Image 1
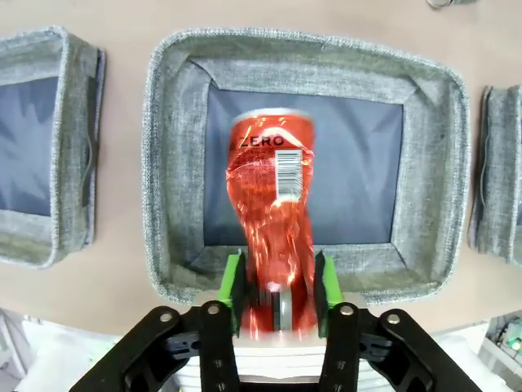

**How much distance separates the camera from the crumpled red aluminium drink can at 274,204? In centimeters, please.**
Somewhere near 13.5 centimetres.

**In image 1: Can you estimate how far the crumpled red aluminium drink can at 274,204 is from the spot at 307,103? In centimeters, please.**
roughly 18.0 centimetres

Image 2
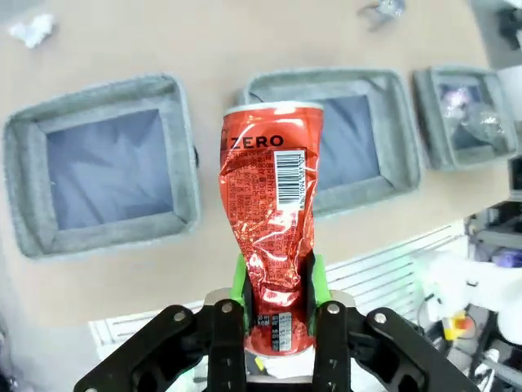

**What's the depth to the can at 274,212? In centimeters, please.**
13.1 centimetres or so.

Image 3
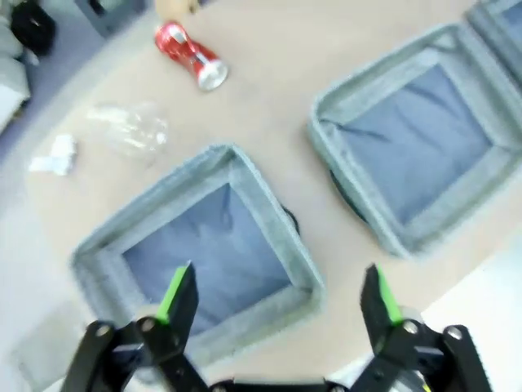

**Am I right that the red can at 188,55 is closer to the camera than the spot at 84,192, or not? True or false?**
True.

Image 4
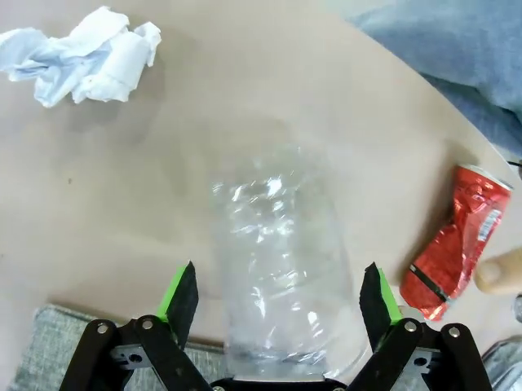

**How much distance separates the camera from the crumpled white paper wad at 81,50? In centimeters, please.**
It's roughly 10.4 centimetres from the lens.

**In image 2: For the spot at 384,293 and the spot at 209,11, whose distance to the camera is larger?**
It's the spot at 384,293.

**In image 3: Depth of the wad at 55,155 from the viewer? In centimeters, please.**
That's 41.6 centimetres.

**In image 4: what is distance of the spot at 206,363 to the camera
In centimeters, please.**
Roughly 20.3 centimetres.

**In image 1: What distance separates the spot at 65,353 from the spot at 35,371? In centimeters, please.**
About 8.1 centimetres.

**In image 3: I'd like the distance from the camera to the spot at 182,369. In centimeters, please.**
Depth: 7.8 centimetres.

